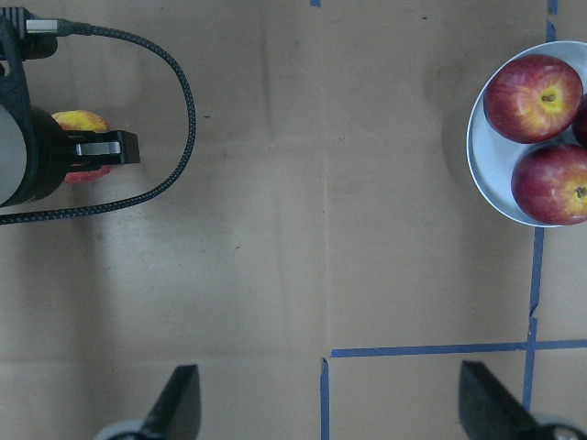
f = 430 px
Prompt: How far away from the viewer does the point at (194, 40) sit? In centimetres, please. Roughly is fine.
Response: 42 centimetres

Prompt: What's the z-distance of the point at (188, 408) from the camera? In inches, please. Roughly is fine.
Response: 5 inches

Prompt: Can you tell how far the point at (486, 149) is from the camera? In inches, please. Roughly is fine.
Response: 17 inches

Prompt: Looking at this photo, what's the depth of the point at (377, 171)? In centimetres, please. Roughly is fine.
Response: 45 centimetres

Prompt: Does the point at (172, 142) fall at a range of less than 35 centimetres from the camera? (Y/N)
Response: N

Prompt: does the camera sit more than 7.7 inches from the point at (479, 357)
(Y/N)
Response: Y

